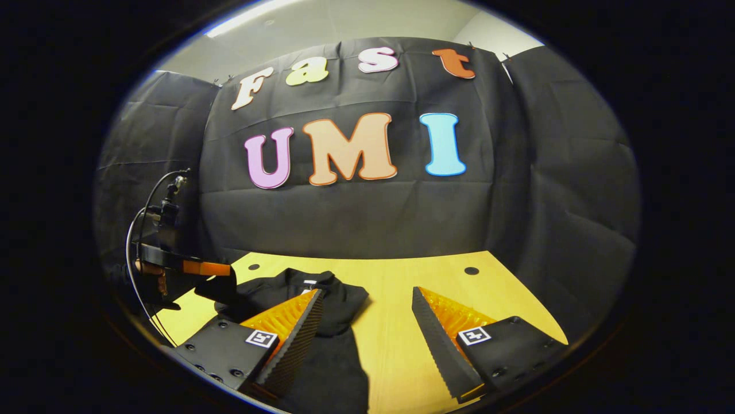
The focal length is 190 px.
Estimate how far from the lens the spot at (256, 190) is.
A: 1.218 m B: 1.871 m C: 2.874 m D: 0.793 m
D
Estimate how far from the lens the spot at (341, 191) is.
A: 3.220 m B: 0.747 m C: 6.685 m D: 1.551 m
B
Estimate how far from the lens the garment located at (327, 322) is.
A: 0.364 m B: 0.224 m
A
